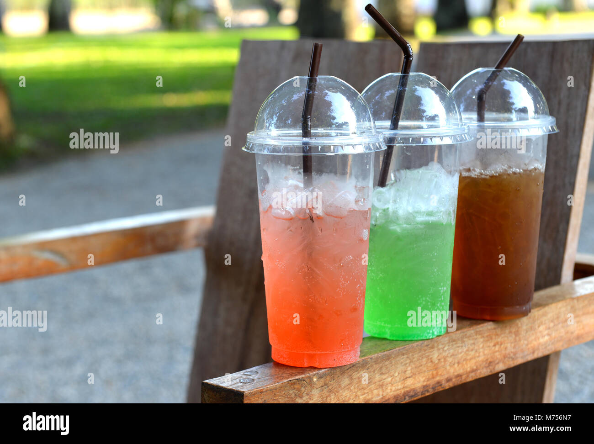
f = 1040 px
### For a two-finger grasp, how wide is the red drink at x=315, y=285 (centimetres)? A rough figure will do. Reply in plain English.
Measured across, the red drink at x=315, y=285 comes to 7cm.

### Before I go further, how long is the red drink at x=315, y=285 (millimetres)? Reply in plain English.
The physical length of the red drink at x=315, y=285 comes to roughly 112mm.

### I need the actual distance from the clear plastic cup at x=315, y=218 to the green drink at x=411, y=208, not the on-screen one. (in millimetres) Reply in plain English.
The green drink at x=411, y=208 lies at a distance from the clear plastic cup at x=315, y=218 of about 96mm.

